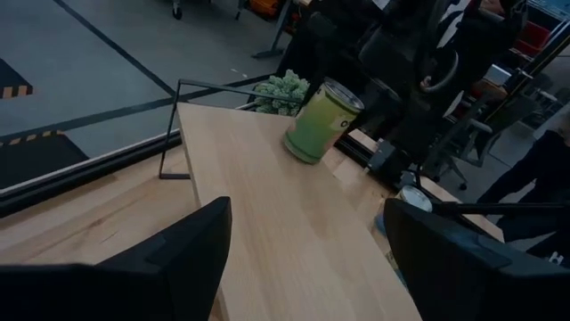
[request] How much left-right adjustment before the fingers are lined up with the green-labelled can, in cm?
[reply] Right by 3.6cm.
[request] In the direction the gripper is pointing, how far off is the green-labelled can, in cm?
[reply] 27.6cm.
